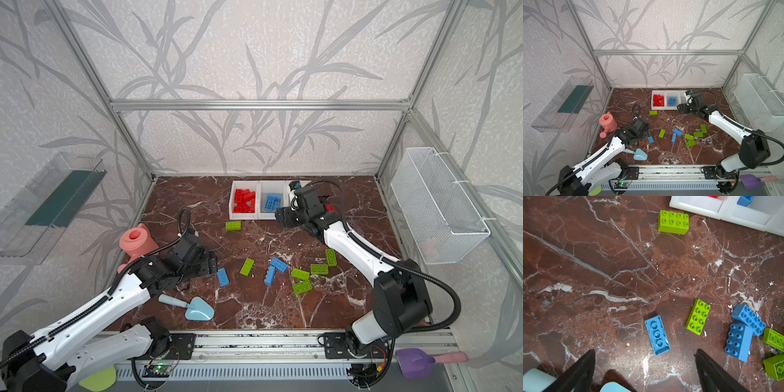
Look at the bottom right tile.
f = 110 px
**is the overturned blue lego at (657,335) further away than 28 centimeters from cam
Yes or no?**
no

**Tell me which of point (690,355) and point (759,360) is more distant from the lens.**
point (759,360)

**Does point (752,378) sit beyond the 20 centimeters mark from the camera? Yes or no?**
yes

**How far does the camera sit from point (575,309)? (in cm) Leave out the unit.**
19.1

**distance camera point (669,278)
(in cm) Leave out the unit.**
24.1

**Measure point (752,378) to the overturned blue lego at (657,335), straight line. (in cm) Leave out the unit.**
24.3

